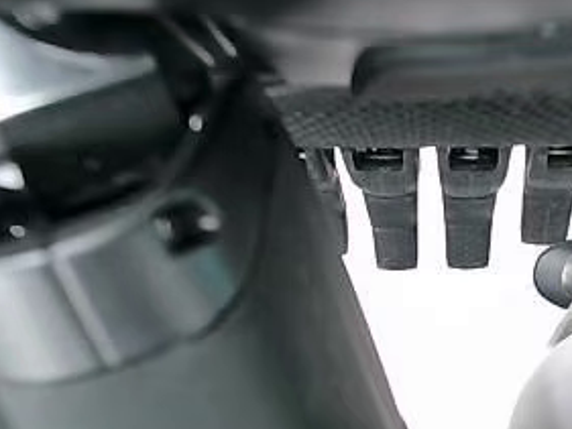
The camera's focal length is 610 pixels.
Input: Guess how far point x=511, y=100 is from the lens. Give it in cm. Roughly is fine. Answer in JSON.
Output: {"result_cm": 8}
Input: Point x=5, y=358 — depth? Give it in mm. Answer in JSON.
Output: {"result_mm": 61}
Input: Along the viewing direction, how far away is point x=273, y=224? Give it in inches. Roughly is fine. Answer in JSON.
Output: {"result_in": 3}
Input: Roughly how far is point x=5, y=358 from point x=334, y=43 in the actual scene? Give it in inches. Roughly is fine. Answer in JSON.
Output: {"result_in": 2}
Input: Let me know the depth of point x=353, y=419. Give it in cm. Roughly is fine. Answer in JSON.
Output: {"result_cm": 7}
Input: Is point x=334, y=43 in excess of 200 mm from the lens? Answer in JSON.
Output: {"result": false}
